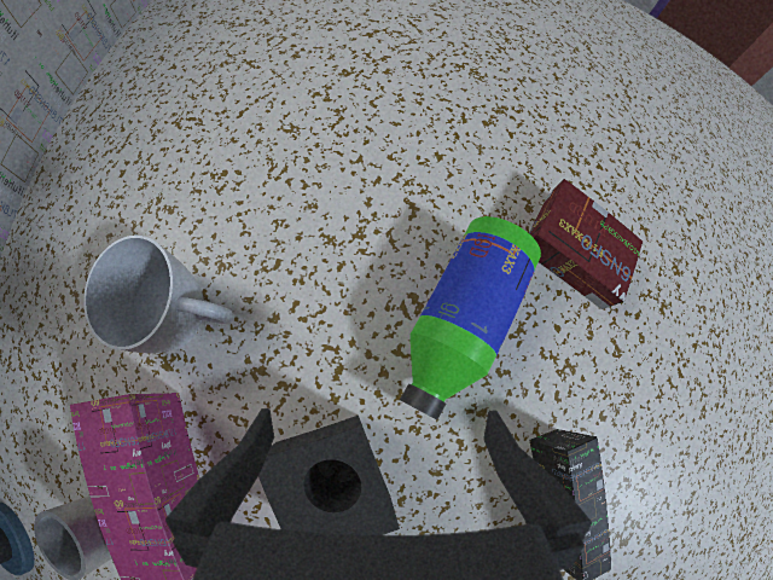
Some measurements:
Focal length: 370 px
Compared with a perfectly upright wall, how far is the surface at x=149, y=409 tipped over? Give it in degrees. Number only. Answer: 0
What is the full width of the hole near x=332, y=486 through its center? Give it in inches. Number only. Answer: 1.3
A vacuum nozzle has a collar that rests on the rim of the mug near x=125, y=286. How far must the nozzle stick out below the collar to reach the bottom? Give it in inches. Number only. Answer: 2.4
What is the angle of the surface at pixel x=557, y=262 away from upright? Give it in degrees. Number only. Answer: 0
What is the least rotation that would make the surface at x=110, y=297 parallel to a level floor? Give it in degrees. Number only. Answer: 87
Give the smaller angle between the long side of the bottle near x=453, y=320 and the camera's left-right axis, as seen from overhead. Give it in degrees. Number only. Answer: 60
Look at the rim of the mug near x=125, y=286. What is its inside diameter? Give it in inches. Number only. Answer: 3.1
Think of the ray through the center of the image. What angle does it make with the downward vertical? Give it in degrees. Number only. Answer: 14
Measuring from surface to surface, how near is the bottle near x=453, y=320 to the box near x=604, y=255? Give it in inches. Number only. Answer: 0.7
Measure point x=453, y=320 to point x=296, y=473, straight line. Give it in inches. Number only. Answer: 5.3
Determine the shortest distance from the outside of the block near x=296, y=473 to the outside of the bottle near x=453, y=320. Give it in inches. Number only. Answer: 1.2
